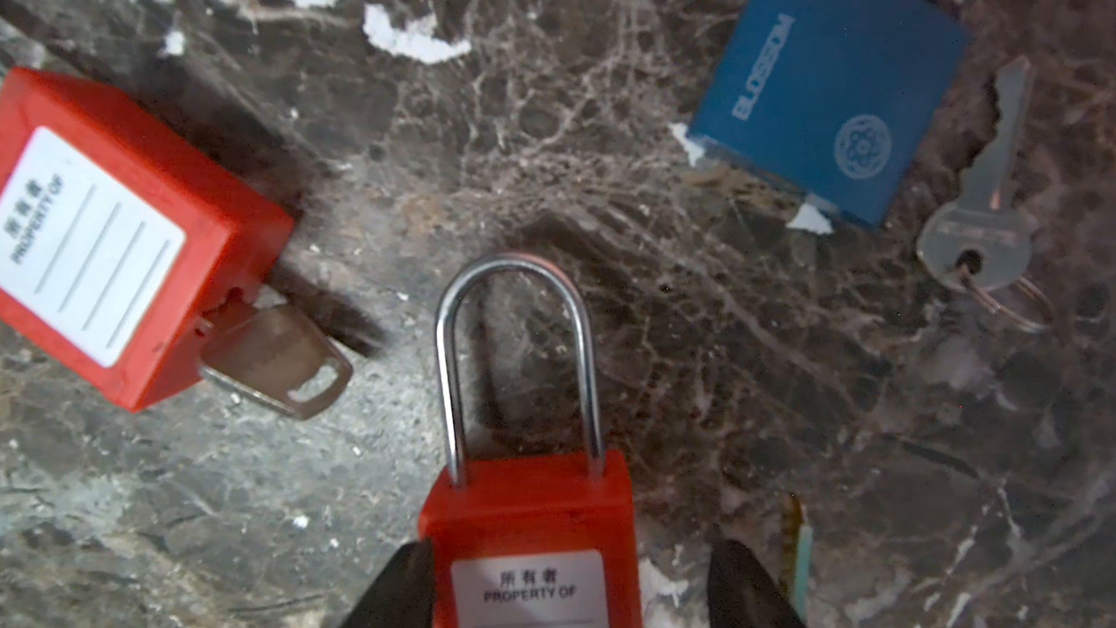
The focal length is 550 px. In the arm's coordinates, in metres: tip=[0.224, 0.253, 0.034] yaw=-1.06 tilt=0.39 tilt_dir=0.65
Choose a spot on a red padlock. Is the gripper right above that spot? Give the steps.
Red padlock: pixel (535, 622)
Where the gripper would land: (561, 555)
Offset right in the image ≈ -0.005 m
Offset up in the image ≈ -0.012 m
Image right, in the arm's axes = (cos(yaw), sin(yaw)) = (cos(-1.06), sin(-1.06)) = (0.489, -0.872)
Image up, in the arm's axes = (-sin(yaw), cos(yaw)) = (0.872, 0.489)
Move = offset right × image right + offset up × image up = -0.005 × (0.489, -0.872) + (-0.012) × (0.872, 0.489) = (-0.013, -0.002) m
Target = tip + move = (0.224, 0.253) + (-0.013, -0.002) = (0.211, 0.251) m
Length of the move = √((-0.013)² + (-0.002)²) = 0.013 m
Lined up (within 0.02 m)? 0.013 < 0.02, so yes
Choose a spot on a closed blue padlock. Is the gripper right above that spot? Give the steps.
Closed blue padlock: pixel (832, 88)
Where the gripper would land: (561, 555)
Offset right in the image ≈ 0.046 m
Offset up in the image ≈ 0.076 m
Image right, in the arm's axes = (cos(yaw), sin(yaw)) = (cos(-1.06), sin(-1.06)) = (0.489, -0.872)
Image up, in the arm's axes = (-sin(yaw), cos(yaw)) = (0.872, 0.489)
Move = offset right × image right + offset up × image up = 0.046 × (0.489, -0.872) + 0.076 × (0.872, 0.489) = (0.089, -0.003) m
Target = tip + move = (0.224, 0.253) + (0.089, -0.003) = (0.313, 0.250) m
Length of the move = √(0.089² + (-0.003)²) = 0.089 m
Lined up (within 0.02 m)? 0.089 ≥ 0.02, so no
